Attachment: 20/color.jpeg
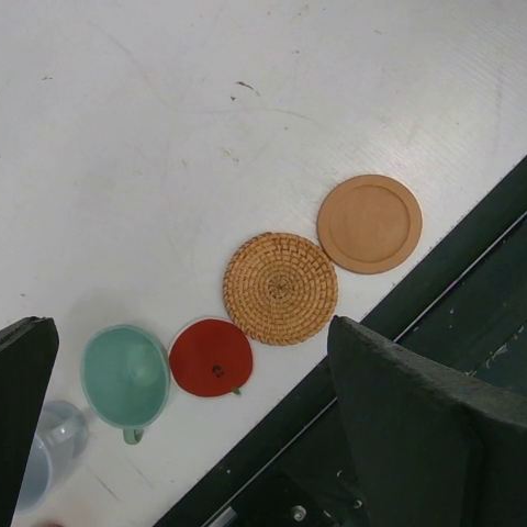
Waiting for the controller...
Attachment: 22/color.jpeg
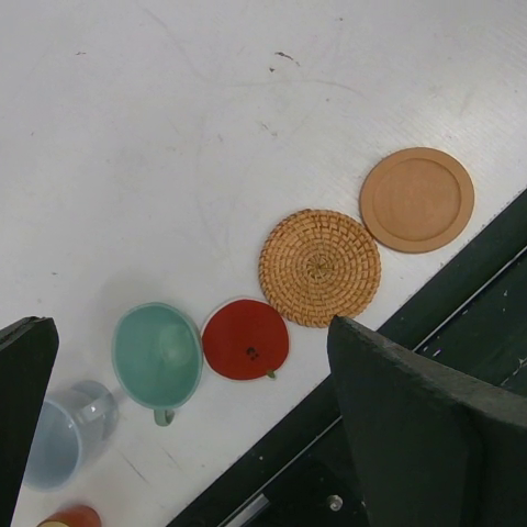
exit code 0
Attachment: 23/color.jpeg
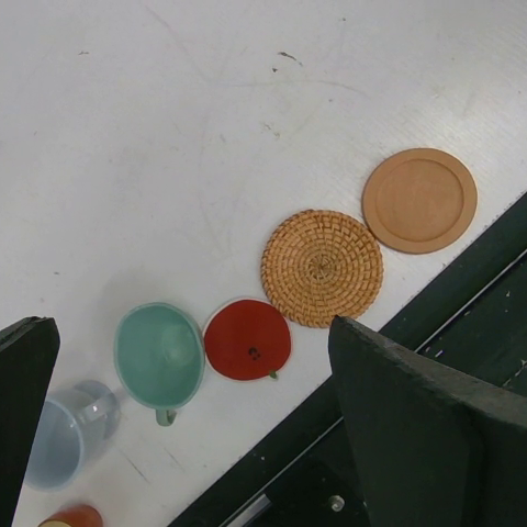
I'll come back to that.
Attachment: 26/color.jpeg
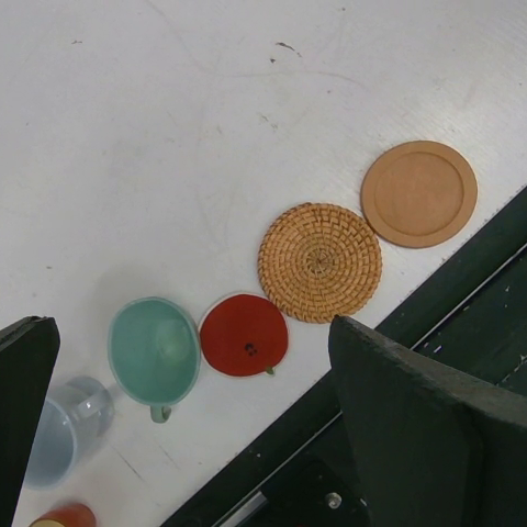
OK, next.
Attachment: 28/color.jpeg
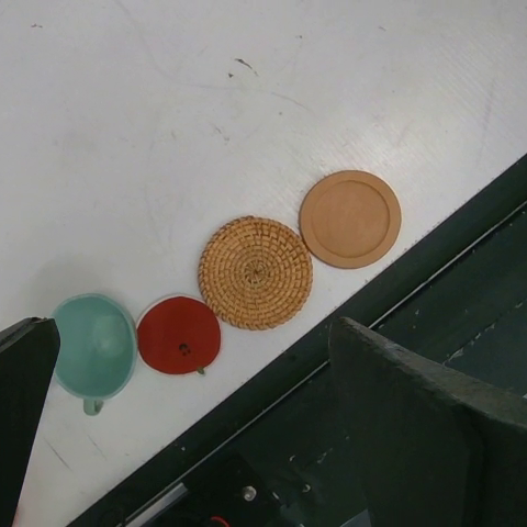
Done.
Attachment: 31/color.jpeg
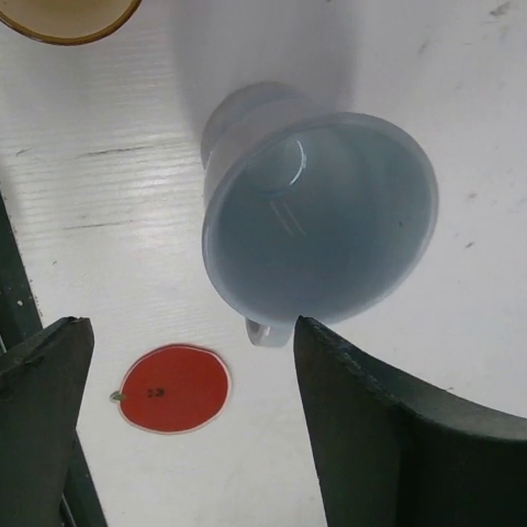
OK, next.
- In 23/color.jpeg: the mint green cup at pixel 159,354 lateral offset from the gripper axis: 3.3 cm left
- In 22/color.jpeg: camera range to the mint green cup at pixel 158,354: 47.7 cm
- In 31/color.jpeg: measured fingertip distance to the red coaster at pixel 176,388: 20.2 cm
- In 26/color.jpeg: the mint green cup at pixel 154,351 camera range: 46.7 cm
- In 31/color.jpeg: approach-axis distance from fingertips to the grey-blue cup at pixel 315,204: 8.8 cm
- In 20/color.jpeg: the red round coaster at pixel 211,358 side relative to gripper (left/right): right
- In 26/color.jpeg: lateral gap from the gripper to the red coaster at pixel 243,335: 4.8 cm right
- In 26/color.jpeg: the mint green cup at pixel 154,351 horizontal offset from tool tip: 3.8 cm left
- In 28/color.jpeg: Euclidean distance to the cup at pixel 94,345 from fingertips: 34.8 cm
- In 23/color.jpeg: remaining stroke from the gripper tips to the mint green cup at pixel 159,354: 15.7 cm
